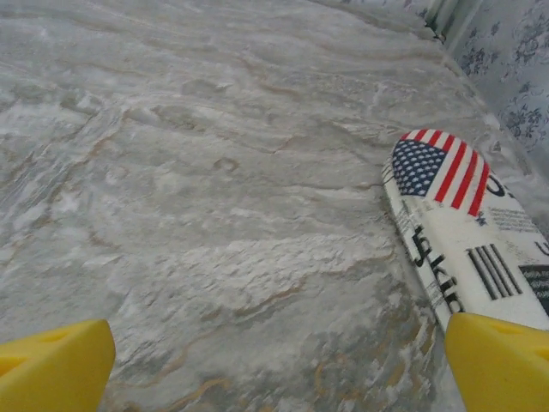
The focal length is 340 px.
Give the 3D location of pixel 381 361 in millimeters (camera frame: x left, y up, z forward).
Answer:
(-47, -69, 148)

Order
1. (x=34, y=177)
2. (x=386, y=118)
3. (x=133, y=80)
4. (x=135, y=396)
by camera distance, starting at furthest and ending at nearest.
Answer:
(x=386, y=118), (x=133, y=80), (x=34, y=177), (x=135, y=396)

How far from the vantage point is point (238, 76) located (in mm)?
262

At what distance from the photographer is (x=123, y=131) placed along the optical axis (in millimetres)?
207

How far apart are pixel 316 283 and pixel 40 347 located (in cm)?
11.6

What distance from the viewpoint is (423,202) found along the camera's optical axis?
169mm

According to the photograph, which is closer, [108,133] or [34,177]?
[34,177]

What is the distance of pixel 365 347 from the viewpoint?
0.150 meters

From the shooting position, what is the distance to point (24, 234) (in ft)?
0.513

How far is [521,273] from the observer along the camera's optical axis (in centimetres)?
14.1

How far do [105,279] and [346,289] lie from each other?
0.113m

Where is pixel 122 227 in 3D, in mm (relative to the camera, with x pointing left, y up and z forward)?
(77, -10, 167)

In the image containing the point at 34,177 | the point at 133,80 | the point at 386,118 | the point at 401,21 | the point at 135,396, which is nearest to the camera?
the point at 135,396

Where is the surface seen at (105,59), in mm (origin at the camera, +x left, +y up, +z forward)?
(128, 110, 249)

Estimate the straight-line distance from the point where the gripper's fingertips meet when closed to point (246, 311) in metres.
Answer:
0.061

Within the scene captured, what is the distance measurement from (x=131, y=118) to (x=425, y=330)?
209mm

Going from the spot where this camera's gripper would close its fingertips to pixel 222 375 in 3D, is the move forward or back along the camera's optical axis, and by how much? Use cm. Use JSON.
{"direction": "forward", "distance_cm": 4.1}

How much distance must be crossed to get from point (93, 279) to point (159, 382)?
0.180 feet

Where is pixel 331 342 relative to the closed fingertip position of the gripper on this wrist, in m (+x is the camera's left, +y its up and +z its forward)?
(-0.024, -0.026, 0.056)

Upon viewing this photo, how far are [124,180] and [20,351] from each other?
0.123 metres

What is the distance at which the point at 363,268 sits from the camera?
6.89 inches

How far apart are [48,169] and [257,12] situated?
25.9 cm

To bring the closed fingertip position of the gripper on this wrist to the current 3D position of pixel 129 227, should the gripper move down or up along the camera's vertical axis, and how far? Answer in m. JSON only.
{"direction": "up", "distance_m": 0.025}

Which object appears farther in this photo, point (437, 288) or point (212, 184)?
point (212, 184)

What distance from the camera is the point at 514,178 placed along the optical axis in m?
0.242

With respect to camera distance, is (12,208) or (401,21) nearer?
(12,208)

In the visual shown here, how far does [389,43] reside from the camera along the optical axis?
34.4cm
